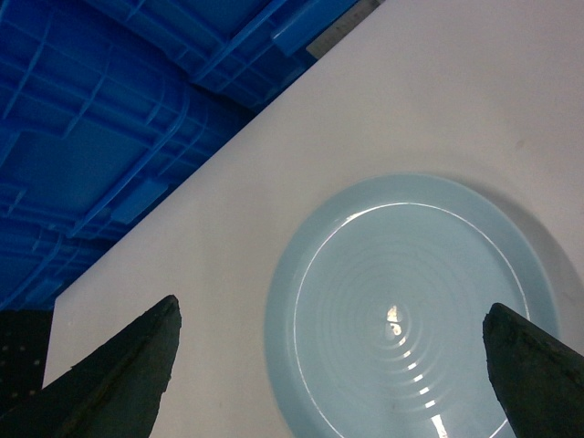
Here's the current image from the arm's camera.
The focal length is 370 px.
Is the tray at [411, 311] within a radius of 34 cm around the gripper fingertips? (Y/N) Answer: Y.
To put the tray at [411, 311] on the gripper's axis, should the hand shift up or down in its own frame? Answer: Down.
